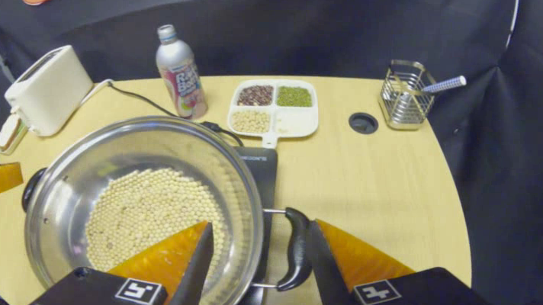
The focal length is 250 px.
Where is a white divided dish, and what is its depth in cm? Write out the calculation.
Location: (292, 119)
Opposite edges: (228, 113), (317, 113)
Size in the image = 317 − 228 = 89 px
Real size ≈ 16.2 cm
Distance = focal length × real size / size in the image = 250 × 16.2 / 89 = 45.5 cm
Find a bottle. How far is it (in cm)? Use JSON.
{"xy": [174, 54], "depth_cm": 36.5}
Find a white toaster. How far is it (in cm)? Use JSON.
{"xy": [59, 94], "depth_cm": 45.7}
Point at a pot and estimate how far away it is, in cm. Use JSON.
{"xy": [153, 142], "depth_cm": 26.7}
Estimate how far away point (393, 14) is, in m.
0.448
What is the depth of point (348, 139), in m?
0.381
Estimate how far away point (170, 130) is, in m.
0.254
